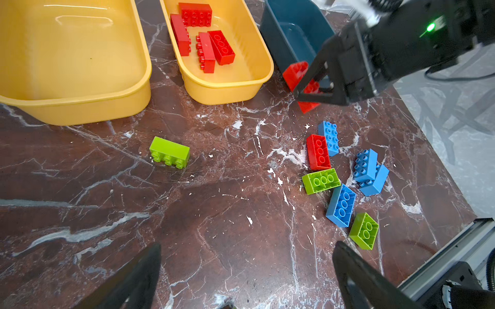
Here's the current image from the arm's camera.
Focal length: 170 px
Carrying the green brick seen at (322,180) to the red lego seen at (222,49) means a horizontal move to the left in the frame.
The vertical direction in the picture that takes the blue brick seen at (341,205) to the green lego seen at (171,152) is up.
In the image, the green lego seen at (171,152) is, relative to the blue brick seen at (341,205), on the left.
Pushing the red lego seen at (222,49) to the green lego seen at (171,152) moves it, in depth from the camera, closer
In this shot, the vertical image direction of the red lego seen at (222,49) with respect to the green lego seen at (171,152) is up.
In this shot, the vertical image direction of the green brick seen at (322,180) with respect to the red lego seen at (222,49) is down.
